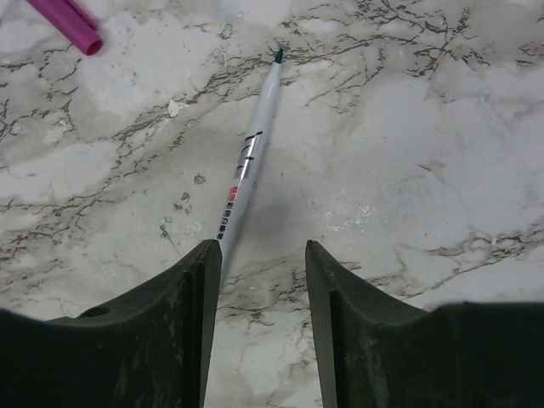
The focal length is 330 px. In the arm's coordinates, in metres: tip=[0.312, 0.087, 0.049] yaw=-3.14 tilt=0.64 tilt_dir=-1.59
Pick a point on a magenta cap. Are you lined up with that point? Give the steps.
Magenta cap: at (70, 21)
Spot straight below the gripper: (263, 227)
Error right in the image ~ -0.082 m
Error up in the image ~ 0.100 m
Image right, in the arm's axes = (cos(yaw), sin(yaw)) = (cos(-3.14), sin(-3.14)) = (-1.000, -0.002)
Image up, in the arm's axes = (-sin(yaw), cos(yaw)) = (0.002, -1.000)
Move = error right * image right + error up * image up = -0.082 * (-1.000, -0.002) + 0.100 * (0.002, -1.000) = (0.082, -0.100) m
New position = tip + move = (0.312, 0.087) + (0.082, -0.100) = (0.394, -0.013) m
Length of the move = sqrt(0.082**2 + (-0.100)**2) = 0.129 m
Lined up (within 0.02 m)? 0.129 >= 0.02, so no
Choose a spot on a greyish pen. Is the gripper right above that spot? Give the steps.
Greyish pen: at (246, 162)
Spot straight below the gripper: (263, 227)
Error right in the image ~ -0.007 m
Error up in the image ~ 0.036 m
Image right, in the arm's axes = (cos(yaw), sin(yaw)) = (cos(-3.14), sin(-3.14)) = (-1.000, -0.002)
Image up, in the arm's axes = (-sin(yaw), cos(yaw)) = (0.002, -1.000)
Move = error right * image right + error up * image up = -0.007 * (-1.000, -0.002) + 0.036 * (0.002, -1.000) = (0.007, -0.036) m
New position = tip + move = (0.312, 0.087) + (0.007, -0.036) = (0.319, 0.051) m
Length of the move = sqrt(0.007**2 + (-0.036)**2) = 0.037 m
Lined up (within 0.02 m)? 0.037 >= 0.02, so no
